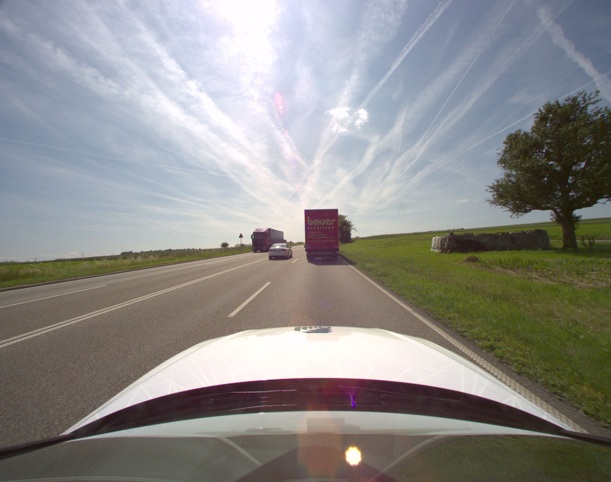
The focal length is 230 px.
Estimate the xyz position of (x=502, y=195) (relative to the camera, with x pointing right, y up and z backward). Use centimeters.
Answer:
(1734, 389, -2059)

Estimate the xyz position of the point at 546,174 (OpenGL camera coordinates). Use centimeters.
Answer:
(1837, 502, -1776)

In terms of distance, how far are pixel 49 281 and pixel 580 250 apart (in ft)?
104

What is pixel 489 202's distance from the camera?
23.6 metres

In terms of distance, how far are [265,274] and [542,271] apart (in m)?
12.7

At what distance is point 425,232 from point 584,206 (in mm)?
59884

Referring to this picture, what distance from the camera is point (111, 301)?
6202mm

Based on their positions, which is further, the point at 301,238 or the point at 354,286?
the point at 301,238

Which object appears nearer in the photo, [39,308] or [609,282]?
[39,308]

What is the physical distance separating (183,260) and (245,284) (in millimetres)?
14960

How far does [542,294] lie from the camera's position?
568 centimetres

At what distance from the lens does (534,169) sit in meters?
17.9

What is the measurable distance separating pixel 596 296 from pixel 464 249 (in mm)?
15943

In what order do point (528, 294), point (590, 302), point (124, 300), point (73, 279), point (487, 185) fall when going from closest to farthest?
point (590, 302) → point (528, 294) → point (124, 300) → point (73, 279) → point (487, 185)

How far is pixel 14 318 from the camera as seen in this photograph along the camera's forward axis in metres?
4.91

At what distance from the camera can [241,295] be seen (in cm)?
654

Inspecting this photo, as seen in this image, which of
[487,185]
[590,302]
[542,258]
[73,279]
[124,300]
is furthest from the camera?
[487,185]

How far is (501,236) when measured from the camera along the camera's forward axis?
2051cm

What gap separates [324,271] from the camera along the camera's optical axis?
11378mm

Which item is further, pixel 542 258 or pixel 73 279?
pixel 542 258

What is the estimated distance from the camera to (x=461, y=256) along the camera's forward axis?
16.0 meters

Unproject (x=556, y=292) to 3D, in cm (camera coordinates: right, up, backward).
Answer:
(612, -129, -566)

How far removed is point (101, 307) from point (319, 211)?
43.8ft
